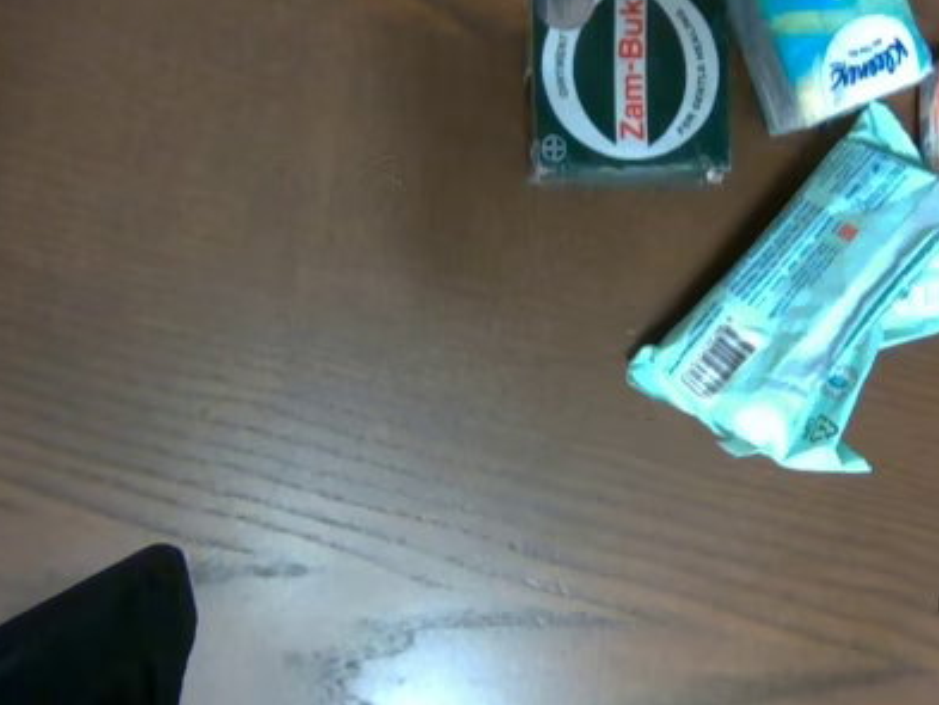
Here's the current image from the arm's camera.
**Question:** For someone being photographed and looking back at this camera, is the barcode on their right or left?
**Answer:** left

**Question:** If the robot finishes with the barcode and moves on to the green packet seen at column 880, row 264, is its sideways motion in the image to the left or right?
**Answer:** right

